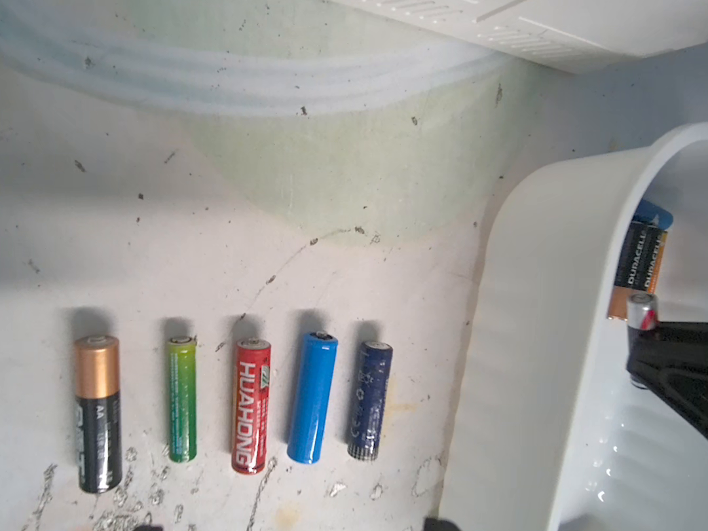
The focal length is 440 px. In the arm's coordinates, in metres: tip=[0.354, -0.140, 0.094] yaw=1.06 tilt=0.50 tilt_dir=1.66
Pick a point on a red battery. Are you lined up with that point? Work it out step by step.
Red battery: pixel (251, 378)
Where the gripper would land: (207, 376)
Error right in the picture: about 0.013 m
Error up in the picture: about 0.001 m
Picture right, in the arm's axes = (cos(yaw), sin(yaw)) = (cos(1.06), sin(1.06)) = (0.489, 0.872)
Picture up, in the arm's axes = (-sin(yaw), cos(yaw)) = (-0.872, 0.489)
Move = error right * picture right + error up * picture up = 0.013 * (0.489, 0.872) + 0.001 * (-0.872, 0.489) = (0.005, 0.012) m
Goal = tip + move = (0.354, -0.140) + (0.005, 0.012) = (0.359, -0.128) m
Length of the move = sqrt(0.005^2 + 0.012^2) = 0.013 m
Lined up (within 0.02 m)? 0.013 < 0.02, so yes
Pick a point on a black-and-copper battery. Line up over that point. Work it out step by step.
Black-and-copper battery: pixel (99, 439)
Where the gripper would land: (207, 376)
Error right in the picture: about -0.039 m
Error up in the picture: about -0.009 m
Picture right, in the arm's axes = (cos(yaw), sin(yaw)) = (cos(1.06), sin(1.06)) = (0.489, 0.872)
Picture up, in the arm's axes = (-sin(yaw), cos(yaw)) = (-0.872, 0.489)
Move = error right * picture right + error up * picture up = -0.039 * (0.489, 0.872) + (-0.009) * (-0.872, 0.489) = (-0.011, -0.038) m
Goal = tip + move = (0.354, -0.140) + (-0.011, -0.038) = (0.343, -0.178) m
Length of the move = sqrt((-0.011)^2 + (-0.038)^2) = 0.040 m
Lined up before moving (within 0.02 m)? 0.040 >= 0.02, so no
